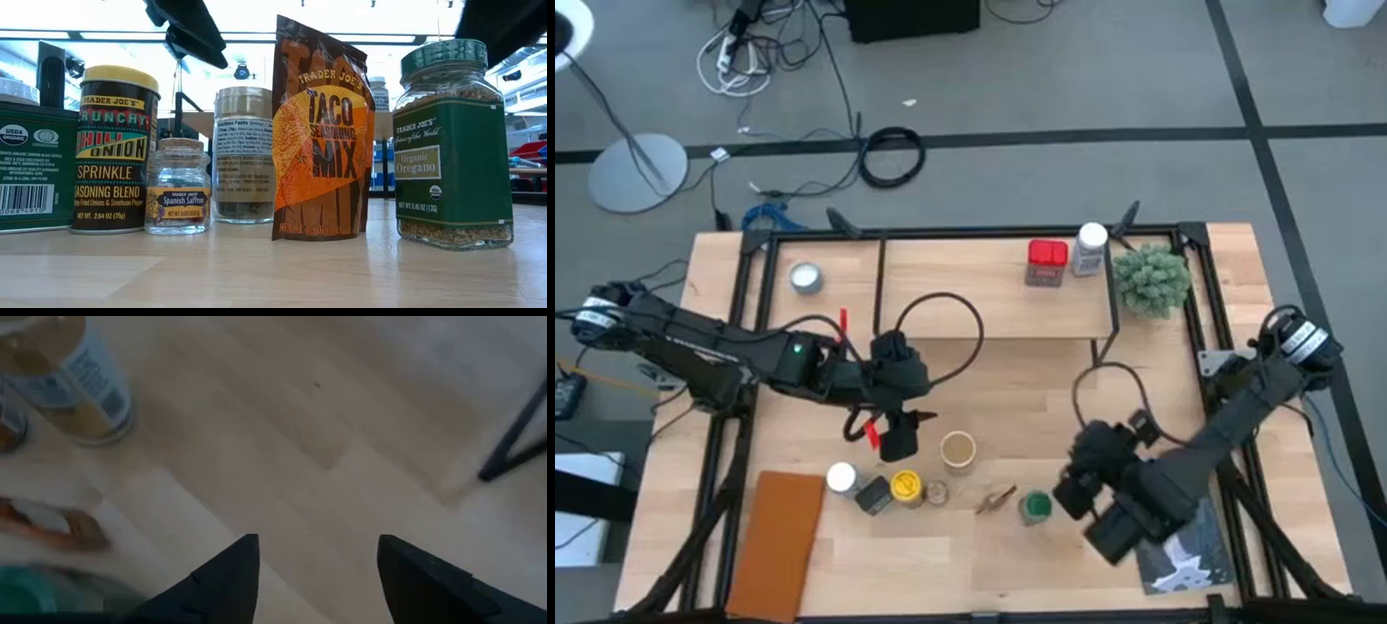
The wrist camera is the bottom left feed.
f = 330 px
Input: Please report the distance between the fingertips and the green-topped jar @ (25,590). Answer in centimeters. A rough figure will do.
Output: 11cm, roughly.
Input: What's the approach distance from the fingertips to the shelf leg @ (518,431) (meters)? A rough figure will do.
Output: 0.20m in the pointing direction.
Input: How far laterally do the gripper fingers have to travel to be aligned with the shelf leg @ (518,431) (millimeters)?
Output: Estimate: 200mm to the right.
